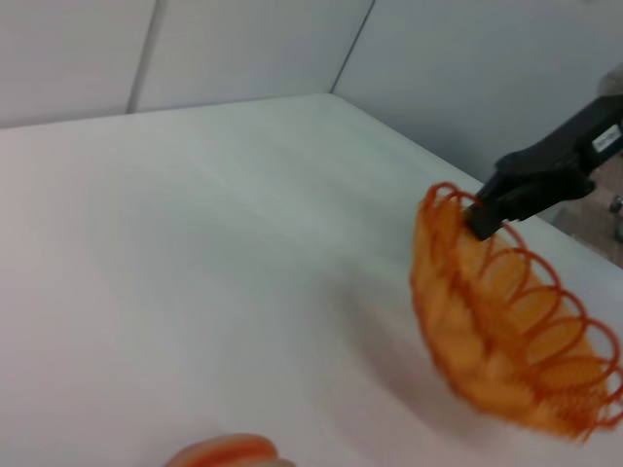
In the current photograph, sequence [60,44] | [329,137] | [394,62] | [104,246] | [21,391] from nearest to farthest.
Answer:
[21,391] → [104,246] → [60,44] → [329,137] → [394,62]

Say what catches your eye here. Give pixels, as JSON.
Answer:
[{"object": "basket", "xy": [501, 326]}]

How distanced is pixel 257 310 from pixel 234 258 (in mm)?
50

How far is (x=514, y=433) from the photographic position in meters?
0.365

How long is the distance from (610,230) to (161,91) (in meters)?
2.950

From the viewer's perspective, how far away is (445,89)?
760 millimetres

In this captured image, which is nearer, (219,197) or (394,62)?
(219,197)

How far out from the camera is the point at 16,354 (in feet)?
0.862

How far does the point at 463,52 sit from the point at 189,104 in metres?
0.362

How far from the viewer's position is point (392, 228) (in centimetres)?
54.0

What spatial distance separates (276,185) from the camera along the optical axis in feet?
1.678

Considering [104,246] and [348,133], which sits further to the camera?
[348,133]

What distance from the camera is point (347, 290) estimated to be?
419 millimetres

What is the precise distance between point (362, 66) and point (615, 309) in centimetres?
42.7

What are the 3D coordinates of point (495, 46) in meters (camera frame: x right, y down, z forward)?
(0.229, -0.228, 0.717)

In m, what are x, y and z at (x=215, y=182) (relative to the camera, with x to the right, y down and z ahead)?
(-0.071, -0.043, 0.469)

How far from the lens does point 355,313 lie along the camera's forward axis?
1.310ft

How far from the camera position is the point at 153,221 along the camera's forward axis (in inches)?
15.33
